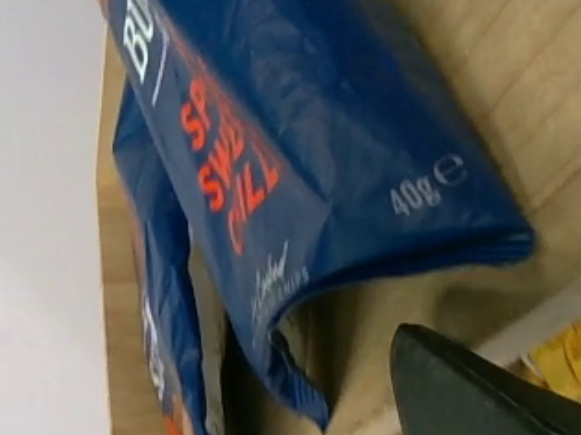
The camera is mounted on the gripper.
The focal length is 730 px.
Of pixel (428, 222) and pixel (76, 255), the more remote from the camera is pixel (76, 255).
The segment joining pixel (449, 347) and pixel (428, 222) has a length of 2.3 centimeters.
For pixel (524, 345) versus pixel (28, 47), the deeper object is pixel (28, 47).
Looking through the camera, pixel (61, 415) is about 56.6 centimeters away.
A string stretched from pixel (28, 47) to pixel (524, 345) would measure 40.3 centimeters.
